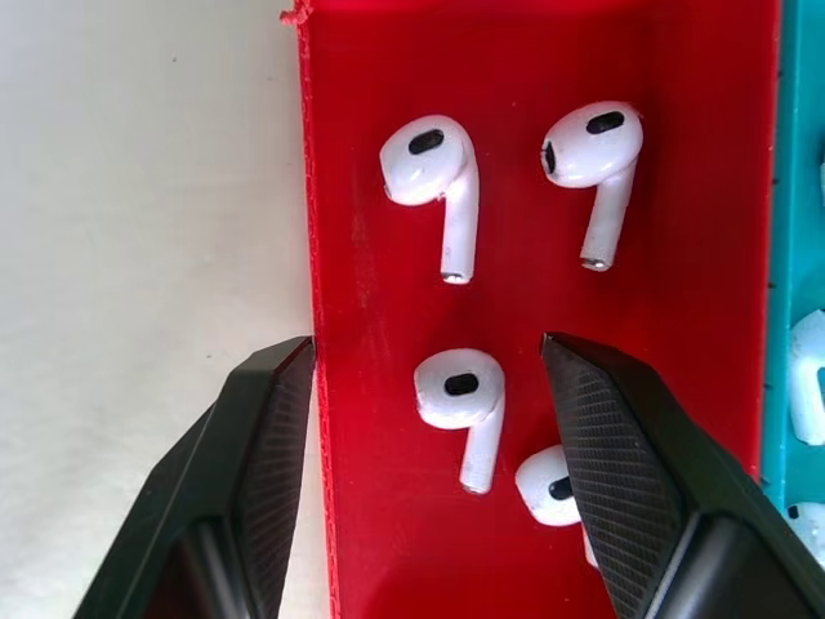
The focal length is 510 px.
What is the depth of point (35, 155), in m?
0.114
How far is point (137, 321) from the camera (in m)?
0.119
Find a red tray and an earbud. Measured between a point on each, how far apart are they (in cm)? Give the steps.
Red tray: pixel (419, 548), depth ~ 12.2 cm
Earbud: pixel (591, 148), depth ~ 10.0 cm
Offset across the image ~ 9.5 cm
Depth offset = 12.2 - 10.0 = 2.2 cm
Straight-line distance = sqrt(offset across the image**2 + depth offset**2) = sqrt(9.5**2 + 2.2**2) = 9.8 cm
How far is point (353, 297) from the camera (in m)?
0.116
